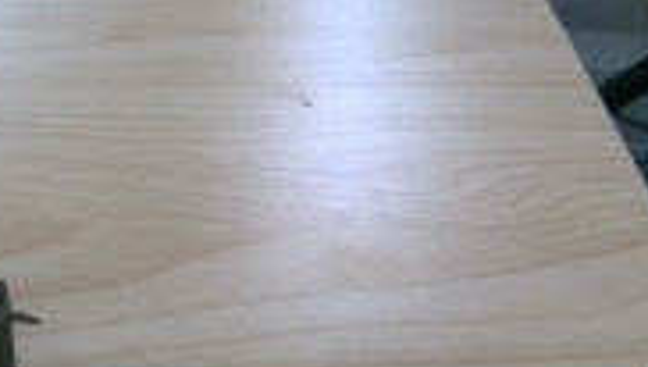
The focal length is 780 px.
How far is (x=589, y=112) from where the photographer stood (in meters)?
0.243

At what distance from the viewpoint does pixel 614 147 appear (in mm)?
228

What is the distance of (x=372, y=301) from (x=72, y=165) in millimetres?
89

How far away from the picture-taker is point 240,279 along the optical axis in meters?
0.174

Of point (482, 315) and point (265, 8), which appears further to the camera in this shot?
point (265, 8)

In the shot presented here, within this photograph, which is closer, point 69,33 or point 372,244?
point 372,244

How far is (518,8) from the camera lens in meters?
0.298

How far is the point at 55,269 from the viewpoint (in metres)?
0.172

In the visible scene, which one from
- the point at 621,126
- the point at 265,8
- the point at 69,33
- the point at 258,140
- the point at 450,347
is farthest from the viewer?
the point at 621,126

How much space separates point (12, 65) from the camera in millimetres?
243

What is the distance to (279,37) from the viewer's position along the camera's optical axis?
27.0cm

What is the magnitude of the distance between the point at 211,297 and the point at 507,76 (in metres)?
0.135

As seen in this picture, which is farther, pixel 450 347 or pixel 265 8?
pixel 265 8

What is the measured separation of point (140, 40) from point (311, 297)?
0.129 m

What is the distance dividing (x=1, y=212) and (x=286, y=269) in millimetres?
72

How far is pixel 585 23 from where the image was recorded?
1.843 m

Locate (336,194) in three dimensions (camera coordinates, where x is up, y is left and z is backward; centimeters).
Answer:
(-0.3, -0.3, -20.2)

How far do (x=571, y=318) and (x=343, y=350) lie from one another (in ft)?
0.172

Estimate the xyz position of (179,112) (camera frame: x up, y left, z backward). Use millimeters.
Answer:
(20, 42, -228)

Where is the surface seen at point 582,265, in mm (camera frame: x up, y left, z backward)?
(-20, -61, -187)

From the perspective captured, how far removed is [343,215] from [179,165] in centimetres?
4.7

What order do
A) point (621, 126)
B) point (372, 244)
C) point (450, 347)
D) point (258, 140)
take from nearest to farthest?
point (450, 347)
point (372, 244)
point (258, 140)
point (621, 126)

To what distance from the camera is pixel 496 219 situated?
199 millimetres
